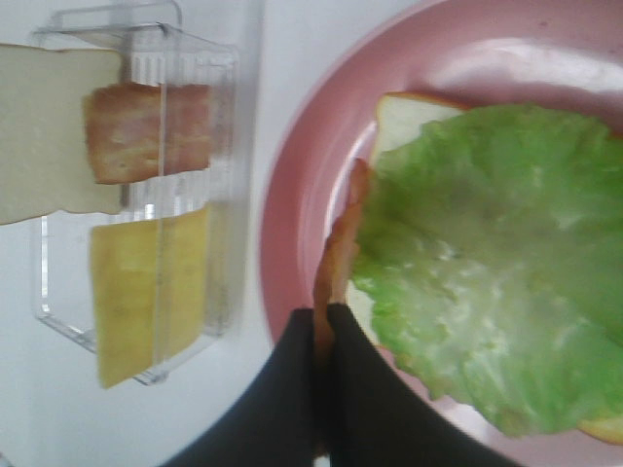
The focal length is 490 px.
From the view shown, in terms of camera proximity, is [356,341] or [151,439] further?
[151,439]

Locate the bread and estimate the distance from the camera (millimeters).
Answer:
(409,117), 181 millimeters

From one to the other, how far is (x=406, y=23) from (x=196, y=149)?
121 millimetres

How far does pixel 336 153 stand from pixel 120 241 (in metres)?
0.106

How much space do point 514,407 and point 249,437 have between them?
0.429ft

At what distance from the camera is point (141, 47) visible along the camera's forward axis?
303 mm

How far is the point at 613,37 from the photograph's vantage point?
0.163 metres

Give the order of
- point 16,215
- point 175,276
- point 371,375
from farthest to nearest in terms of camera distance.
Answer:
point 16,215, point 175,276, point 371,375

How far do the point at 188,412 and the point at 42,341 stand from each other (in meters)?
0.190

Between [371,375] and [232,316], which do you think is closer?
[371,375]

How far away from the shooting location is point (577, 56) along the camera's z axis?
169 mm

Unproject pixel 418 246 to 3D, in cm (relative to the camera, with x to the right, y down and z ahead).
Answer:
(4.0, 1.1, 18.0)

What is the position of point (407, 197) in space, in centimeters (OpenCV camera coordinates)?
(3.6, -0.7, 18.1)

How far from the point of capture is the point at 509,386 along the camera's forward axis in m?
0.168

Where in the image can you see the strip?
(341, 248)

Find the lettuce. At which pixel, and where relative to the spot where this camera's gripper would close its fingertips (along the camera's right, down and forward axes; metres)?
(487, 293), offset (0.060, -0.005, 0.048)

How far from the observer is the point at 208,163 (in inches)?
10.24

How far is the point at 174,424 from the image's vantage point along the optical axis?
0.338 metres

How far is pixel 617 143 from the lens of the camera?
0.469 feet

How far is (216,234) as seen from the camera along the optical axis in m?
0.278
